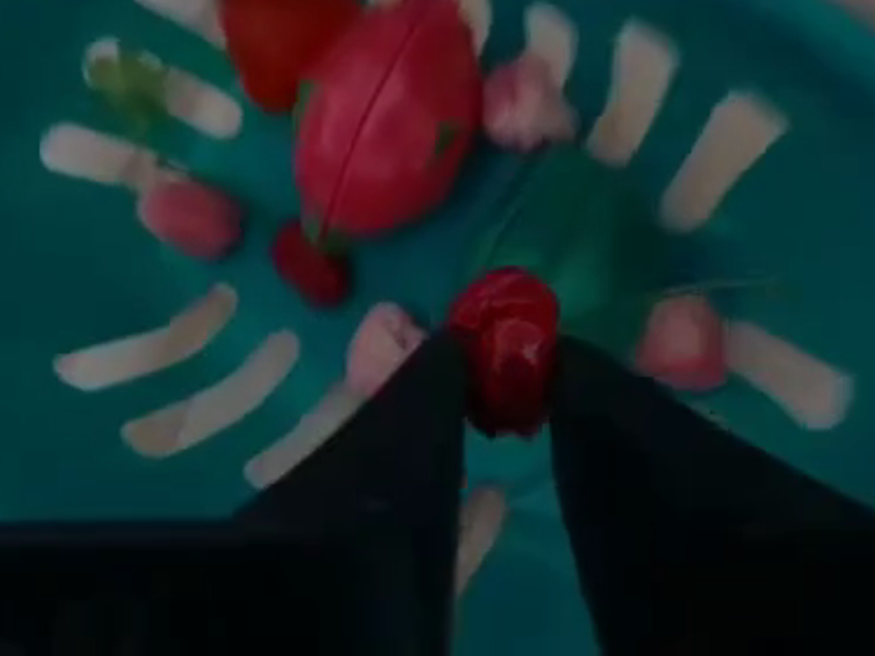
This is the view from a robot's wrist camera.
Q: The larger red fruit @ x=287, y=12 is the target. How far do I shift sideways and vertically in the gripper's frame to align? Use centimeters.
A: Left: 5.2 cm / up: 4.4 cm
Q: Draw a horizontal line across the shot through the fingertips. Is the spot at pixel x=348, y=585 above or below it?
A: Below
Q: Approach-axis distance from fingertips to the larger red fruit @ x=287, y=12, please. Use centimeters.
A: Approximately 12.4 cm
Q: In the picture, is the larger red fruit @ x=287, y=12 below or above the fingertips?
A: Above
